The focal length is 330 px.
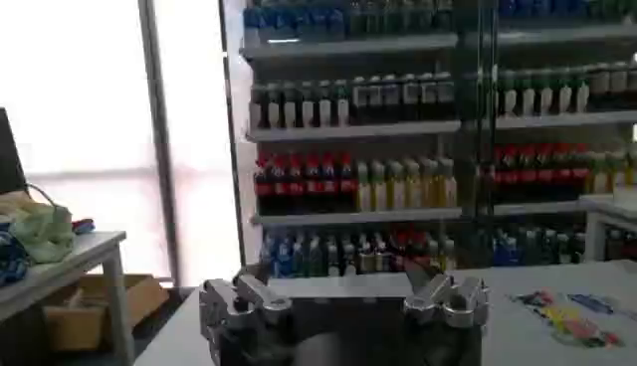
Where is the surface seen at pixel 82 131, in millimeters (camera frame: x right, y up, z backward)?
(-1460, 341, -2002)

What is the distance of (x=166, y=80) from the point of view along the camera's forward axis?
1.932 m

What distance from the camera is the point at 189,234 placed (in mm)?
2089

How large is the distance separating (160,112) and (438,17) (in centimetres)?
157.0

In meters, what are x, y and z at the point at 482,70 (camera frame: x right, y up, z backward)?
(0.584, 0.421, -1.172)

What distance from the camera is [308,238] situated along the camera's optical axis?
1.521 meters

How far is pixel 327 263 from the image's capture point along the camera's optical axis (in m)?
1.435

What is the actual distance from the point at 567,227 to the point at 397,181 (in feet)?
2.650

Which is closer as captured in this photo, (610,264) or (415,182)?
(610,264)

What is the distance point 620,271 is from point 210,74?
6.405ft

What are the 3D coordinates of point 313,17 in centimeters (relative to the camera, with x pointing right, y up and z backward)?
(-2.7, 71.1, -136.8)

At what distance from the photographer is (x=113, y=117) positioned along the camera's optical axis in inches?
78.00

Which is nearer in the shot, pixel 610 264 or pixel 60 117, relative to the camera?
pixel 610 264

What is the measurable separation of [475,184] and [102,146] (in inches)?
82.65

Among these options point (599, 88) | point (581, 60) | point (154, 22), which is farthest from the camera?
point (154, 22)

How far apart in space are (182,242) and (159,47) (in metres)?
1.186

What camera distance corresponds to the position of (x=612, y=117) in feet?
4.273

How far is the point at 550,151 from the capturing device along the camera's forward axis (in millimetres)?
1385

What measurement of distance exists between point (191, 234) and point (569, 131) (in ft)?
7.228

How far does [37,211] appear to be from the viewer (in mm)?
893

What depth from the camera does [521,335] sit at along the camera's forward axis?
434mm

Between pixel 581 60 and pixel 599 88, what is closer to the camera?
pixel 599 88

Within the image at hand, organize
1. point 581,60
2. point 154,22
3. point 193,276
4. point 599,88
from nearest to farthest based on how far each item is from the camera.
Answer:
1. point 599,88
2. point 581,60
3. point 154,22
4. point 193,276
